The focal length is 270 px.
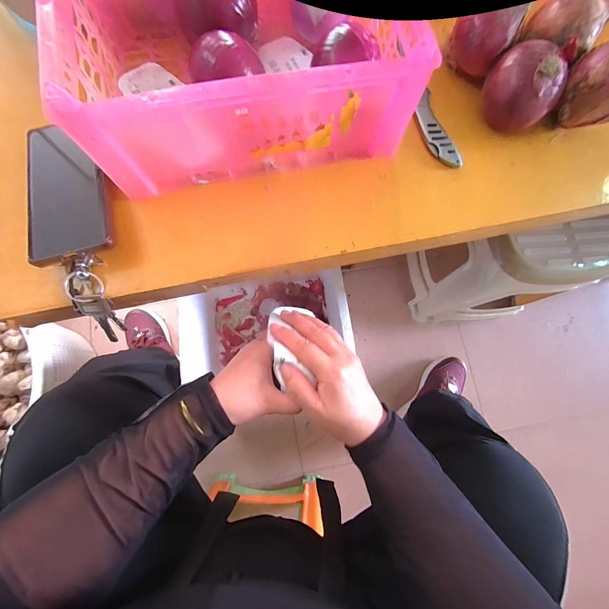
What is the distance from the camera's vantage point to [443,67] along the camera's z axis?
12.71 inches

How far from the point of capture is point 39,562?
0.644ft

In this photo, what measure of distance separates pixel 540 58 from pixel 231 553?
58.5 cm

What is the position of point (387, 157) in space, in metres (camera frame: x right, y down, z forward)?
(0.093, -0.165, 0.306)

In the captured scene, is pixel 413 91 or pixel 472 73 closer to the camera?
pixel 413 91

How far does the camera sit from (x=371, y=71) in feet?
0.708

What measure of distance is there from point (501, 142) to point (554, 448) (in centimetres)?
99.5

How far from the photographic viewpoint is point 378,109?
25.0 cm

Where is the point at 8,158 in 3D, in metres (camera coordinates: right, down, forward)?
(-0.315, -0.155, 0.289)

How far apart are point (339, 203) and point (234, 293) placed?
508mm

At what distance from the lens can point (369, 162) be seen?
0.304 meters

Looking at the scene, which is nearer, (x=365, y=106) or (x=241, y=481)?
(x=365, y=106)

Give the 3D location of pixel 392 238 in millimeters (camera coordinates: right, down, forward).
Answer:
(95, -71, 292)

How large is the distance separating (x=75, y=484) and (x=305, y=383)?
8.08 inches

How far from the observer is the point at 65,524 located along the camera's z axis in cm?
20.8

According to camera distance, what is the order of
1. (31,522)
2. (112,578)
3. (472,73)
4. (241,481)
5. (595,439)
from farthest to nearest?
(595,439) → (241,481) → (472,73) → (112,578) → (31,522)

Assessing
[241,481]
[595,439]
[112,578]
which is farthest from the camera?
[595,439]

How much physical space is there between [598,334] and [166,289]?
1.093 metres

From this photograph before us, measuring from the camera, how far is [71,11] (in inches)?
9.15

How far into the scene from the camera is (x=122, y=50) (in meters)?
0.308

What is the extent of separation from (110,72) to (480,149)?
0.407 m

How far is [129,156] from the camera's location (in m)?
0.239

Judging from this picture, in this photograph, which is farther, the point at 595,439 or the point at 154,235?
the point at 595,439
